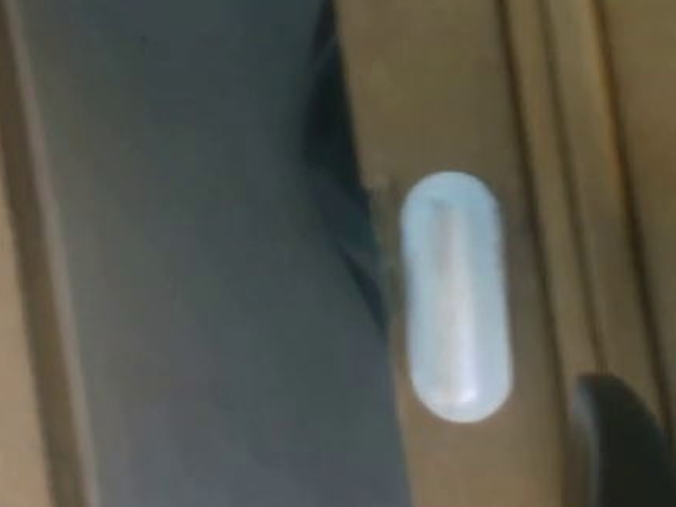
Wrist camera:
### What depth would a depth sensor at the camera report for the point at [442, 225] (cm)? No need to be exact. Spell it out.
fifteen centimetres

### 12 centimetres — is the point at [393, 270] closer than that to the camera?
no

### the depth at the point at [405, 367] (cm)? No need to be exact. Spell it out.
fifteen centimetres

### How far away from the viewer does the point at [610, 348] sit (cm)? No need to be exact. Spell it out.
fourteen centimetres

### Using depth, how far is the point at [435, 443] from the point at [528, 389] (cm)? No need to be exact. Spell it out.
two centimetres

### How far off is the point at [610, 348] from the point at [393, 270] (cm)? No need to be exact. Spell it out.
four centimetres

